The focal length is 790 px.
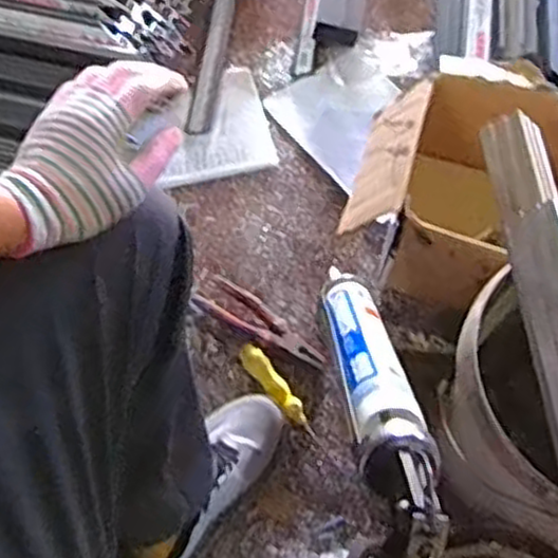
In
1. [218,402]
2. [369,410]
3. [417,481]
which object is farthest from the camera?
[218,402]

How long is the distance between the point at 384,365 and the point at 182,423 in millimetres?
294

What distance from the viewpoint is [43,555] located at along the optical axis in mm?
501

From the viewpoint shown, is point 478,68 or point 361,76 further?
point 361,76

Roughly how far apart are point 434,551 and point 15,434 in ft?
0.89

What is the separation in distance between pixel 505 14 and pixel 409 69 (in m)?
0.19

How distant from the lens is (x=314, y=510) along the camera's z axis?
1020 mm

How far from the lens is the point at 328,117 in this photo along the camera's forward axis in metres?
1.29

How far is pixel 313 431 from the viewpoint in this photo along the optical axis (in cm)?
105.9

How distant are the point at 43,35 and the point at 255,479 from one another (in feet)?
2.27

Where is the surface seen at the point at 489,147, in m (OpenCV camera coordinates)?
(0.229, -0.143, 0.860)

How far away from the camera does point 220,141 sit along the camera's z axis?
125.1 cm

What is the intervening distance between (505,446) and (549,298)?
0.486ft

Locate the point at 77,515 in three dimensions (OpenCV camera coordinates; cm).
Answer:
(-13.1, 15.3, 52.1)

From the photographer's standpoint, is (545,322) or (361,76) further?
(361,76)

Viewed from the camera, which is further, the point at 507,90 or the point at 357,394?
the point at 507,90

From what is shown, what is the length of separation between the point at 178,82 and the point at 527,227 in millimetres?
403

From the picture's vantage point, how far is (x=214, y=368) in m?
1.09

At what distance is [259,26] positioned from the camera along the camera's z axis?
1.37 meters

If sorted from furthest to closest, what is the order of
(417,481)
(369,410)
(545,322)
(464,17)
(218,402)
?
(464,17)
(218,402)
(545,322)
(369,410)
(417,481)

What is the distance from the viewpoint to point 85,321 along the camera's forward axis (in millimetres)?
551

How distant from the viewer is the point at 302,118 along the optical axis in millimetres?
1292

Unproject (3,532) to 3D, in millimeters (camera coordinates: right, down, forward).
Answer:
(-171, 157, 496)
